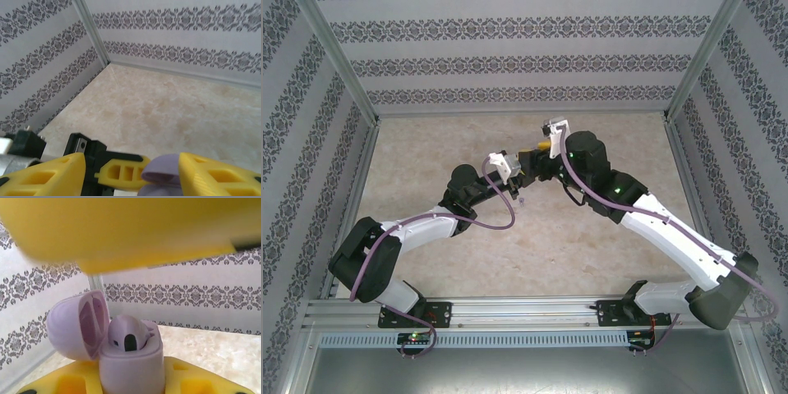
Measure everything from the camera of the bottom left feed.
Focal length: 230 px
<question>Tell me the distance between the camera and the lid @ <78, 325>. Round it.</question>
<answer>0.06m</answer>
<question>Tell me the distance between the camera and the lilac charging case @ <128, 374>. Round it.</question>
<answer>0.06m</answer>
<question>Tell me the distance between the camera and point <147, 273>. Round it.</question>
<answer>0.74m</answer>
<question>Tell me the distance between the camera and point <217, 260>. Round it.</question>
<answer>0.62m</answer>
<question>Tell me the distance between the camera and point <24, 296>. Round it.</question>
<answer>0.59m</answer>
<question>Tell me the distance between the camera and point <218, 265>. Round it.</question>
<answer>0.62m</answer>
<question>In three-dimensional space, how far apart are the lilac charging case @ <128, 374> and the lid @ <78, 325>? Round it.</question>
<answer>0.02m</answer>
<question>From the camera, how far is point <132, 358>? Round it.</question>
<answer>0.06m</answer>
